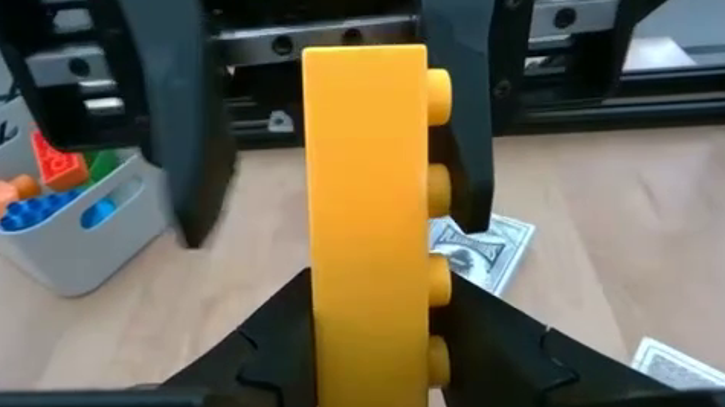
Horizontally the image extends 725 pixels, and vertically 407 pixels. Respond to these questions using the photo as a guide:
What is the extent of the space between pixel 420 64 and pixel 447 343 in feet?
0.163

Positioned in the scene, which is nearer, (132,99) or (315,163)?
(315,163)

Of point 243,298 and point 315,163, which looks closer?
point 315,163

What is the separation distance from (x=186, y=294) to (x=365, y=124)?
12.56 inches

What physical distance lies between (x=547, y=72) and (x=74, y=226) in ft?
1.030

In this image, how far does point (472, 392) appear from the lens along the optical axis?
0.082m

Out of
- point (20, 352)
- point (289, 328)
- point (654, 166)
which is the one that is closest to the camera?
point (289, 328)

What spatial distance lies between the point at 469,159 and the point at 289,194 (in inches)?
13.80

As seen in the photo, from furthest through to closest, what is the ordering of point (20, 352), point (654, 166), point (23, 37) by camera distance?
point (654, 166), point (20, 352), point (23, 37)

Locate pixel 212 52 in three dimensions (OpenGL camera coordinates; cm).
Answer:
(-3.8, 3.9, -12.3)

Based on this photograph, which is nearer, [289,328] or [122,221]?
[289,328]

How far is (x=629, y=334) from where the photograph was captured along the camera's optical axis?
0.313 m

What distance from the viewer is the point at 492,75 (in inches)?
5.58

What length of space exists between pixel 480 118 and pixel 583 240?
0.308 meters

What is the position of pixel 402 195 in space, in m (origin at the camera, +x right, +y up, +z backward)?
(0.006, 0.001, -0.082)

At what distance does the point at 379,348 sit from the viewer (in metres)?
0.086

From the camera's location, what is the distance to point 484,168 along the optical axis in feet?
0.311

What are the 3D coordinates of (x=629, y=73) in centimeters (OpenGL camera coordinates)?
(25.7, 12.6, -49.5)

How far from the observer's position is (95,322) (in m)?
0.346

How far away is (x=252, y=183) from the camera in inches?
17.66

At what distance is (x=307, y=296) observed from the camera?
0.089 metres

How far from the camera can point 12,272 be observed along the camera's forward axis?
38.9 cm

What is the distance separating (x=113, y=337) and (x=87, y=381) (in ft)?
0.110
